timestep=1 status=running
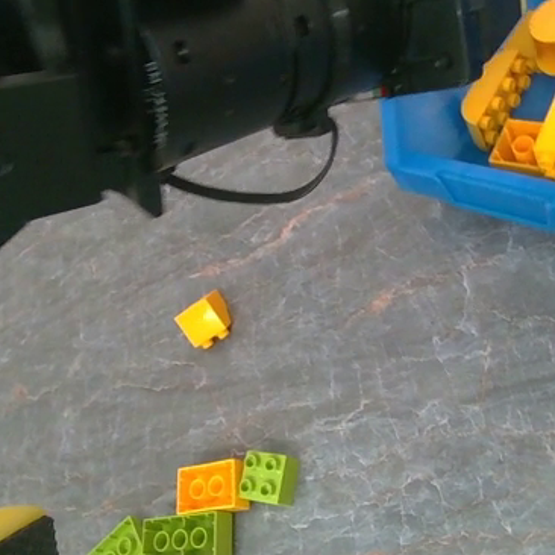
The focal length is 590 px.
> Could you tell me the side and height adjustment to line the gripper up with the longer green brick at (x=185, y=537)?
8.8 centimeters left, then 24.0 centimeters down
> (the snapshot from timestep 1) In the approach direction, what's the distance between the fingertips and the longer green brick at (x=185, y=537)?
Around 22.3 centimeters
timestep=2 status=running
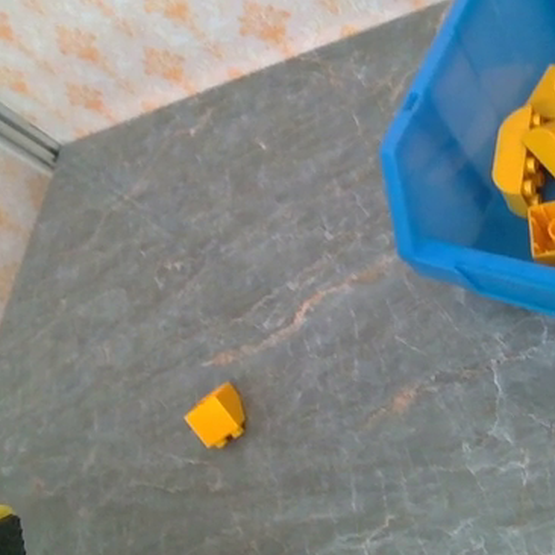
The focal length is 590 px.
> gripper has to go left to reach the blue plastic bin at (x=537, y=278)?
No
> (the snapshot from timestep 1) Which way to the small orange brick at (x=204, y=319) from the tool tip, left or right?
Left
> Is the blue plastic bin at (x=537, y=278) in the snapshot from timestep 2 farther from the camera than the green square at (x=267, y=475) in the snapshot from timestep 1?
No
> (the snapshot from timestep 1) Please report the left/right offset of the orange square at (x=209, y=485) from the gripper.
7.3 centimeters left
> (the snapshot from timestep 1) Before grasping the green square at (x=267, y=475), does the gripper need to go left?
Yes
